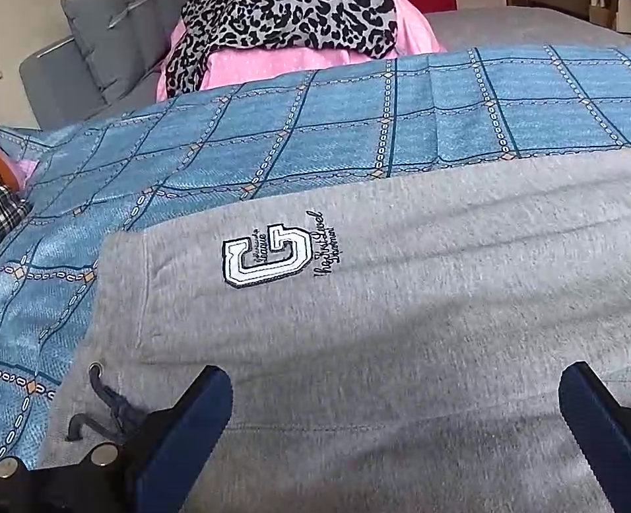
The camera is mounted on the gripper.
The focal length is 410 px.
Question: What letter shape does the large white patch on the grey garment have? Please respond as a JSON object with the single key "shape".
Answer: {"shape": "letter C"}

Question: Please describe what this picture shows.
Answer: A grey garment with an embroidered patch and a dark drawstring lies on a blue checked cover between two dark gripper fingers, with pink and leopard-print fabrics in the background.

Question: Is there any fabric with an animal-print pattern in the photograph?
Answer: Yes, there is.

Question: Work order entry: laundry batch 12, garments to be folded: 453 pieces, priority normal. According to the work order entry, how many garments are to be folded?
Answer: 453 pieces

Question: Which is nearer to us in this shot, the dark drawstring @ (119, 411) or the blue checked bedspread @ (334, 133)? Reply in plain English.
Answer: The dark drawstring is closer.

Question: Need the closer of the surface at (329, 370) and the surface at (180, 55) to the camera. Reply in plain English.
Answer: The nearer one is the surface at (329, 370).

